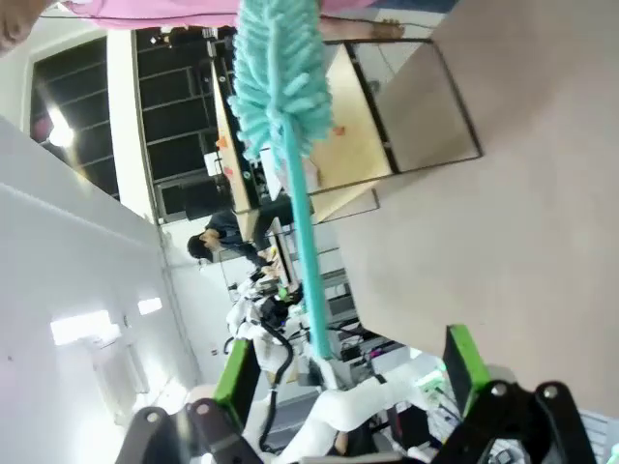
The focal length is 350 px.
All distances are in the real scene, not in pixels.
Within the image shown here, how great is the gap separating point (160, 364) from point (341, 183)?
4151mm

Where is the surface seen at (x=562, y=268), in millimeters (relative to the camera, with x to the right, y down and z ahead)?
(329, 33, 361)

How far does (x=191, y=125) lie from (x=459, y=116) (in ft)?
17.51

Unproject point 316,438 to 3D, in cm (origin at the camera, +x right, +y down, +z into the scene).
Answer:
(4.1, 57.6, 92.5)

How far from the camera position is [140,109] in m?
4.82

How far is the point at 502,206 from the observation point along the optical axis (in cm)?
44.6

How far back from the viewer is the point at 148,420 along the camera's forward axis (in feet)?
0.28

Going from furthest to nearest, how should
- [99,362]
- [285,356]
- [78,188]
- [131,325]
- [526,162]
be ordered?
[131,325] > [78,188] > [99,362] > [285,356] > [526,162]

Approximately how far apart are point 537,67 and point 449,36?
170 millimetres

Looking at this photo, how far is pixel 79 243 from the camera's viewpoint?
2922 mm

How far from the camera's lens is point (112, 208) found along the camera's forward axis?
3.92m

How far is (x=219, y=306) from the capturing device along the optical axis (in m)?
5.56

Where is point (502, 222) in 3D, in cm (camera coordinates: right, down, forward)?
(28.8, -2.7, 45.3)

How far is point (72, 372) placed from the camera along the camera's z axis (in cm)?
214.7

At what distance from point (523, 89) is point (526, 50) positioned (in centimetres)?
5.0

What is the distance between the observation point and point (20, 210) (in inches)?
80.88

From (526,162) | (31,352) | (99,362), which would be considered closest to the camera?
(526,162)

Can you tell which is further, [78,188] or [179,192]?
[179,192]

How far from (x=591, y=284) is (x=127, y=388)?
358.3 centimetres

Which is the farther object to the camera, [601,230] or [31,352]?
[31,352]

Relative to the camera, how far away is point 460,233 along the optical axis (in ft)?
1.82

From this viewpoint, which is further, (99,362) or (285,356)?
(99,362)

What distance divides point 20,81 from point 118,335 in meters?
4.15
